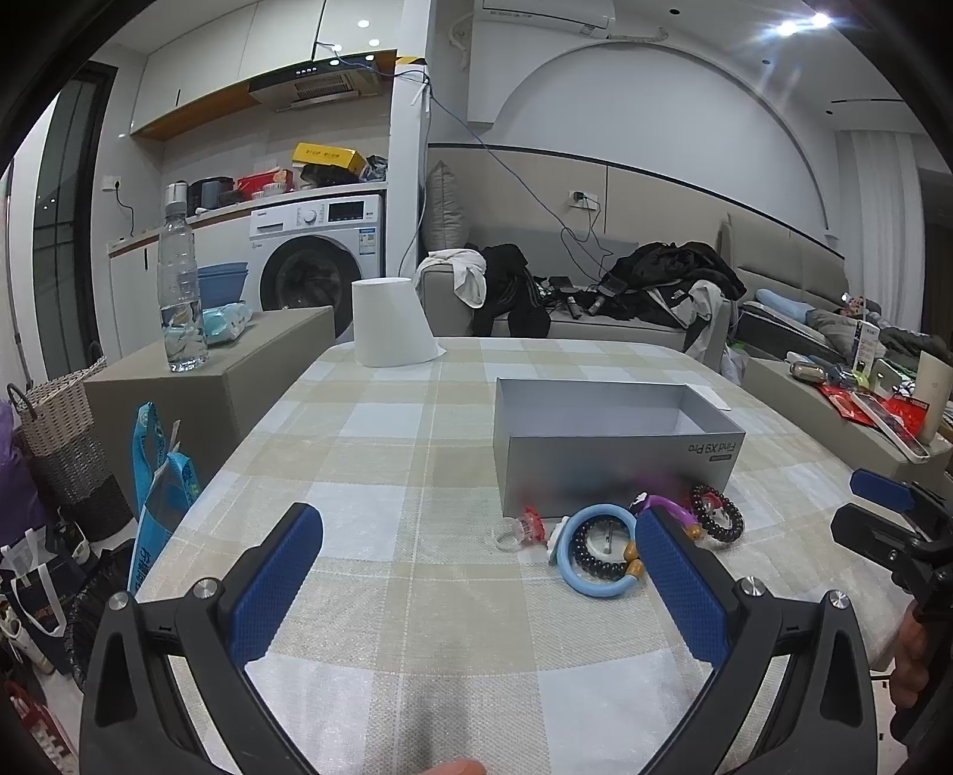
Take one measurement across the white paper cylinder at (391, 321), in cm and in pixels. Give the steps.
Physical size ≈ 10.7 cm
Edges: (353, 324), (426, 319)
Size in pixels = √((426 - 353)² + (324 - 319)²) = 73 px
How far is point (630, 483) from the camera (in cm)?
23.0
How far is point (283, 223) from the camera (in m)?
1.226
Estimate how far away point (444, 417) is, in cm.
37.3
